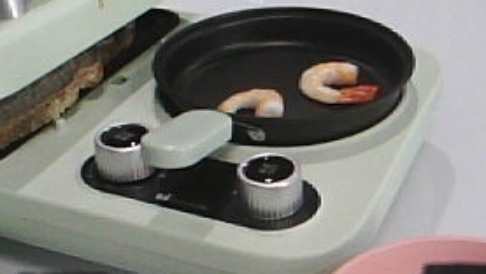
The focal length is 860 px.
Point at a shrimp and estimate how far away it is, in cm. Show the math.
Pixel: (264, 102)
Endpoints: (221, 102), (283, 102)
Apparent size = 283 - 221 = 62 px
True size: about 3.9 cm
Distance from the camera = focal length * true size / apparent size = 860 * 3.9 / 62 = 54.1 cm
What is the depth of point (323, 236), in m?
0.411
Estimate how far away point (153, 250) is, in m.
0.427
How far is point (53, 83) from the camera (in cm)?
51.0
